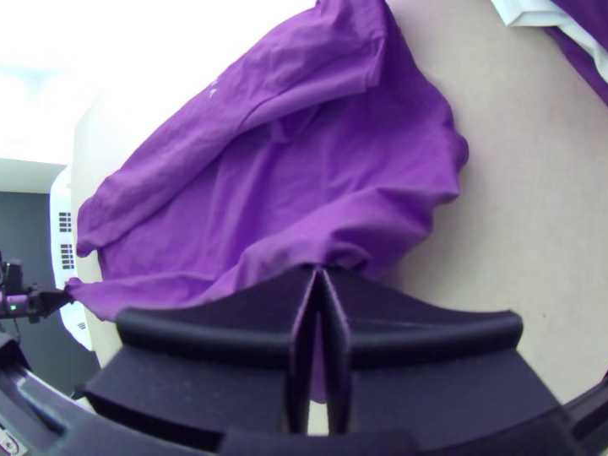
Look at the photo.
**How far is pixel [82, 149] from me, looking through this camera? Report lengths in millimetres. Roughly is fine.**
Approximately 560 millimeters.

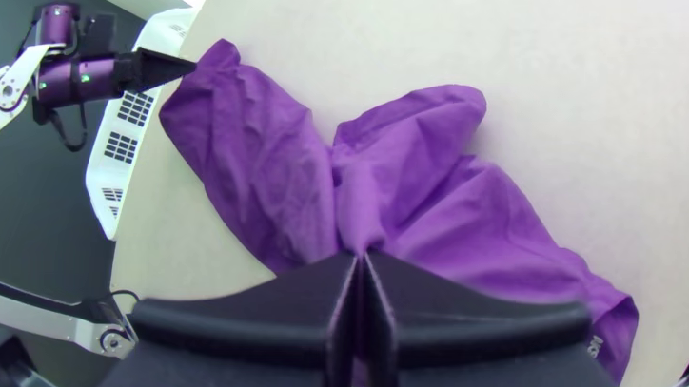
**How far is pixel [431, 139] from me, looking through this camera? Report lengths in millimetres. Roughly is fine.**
Approximately 209 millimeters.

